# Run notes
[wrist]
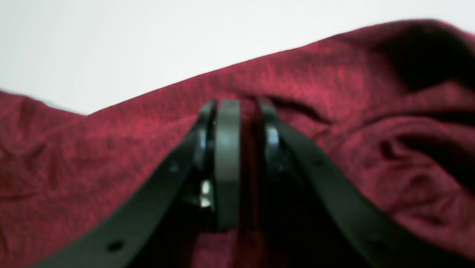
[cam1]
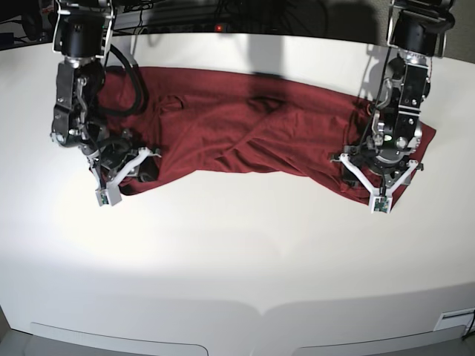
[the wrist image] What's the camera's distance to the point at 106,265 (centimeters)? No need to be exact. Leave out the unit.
5
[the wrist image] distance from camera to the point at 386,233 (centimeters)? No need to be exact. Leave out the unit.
6
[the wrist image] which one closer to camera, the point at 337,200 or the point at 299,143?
point at 337,200
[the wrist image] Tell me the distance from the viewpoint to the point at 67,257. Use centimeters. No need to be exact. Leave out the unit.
5
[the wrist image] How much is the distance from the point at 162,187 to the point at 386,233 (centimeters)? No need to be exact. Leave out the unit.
5
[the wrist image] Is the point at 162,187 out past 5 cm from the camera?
yep
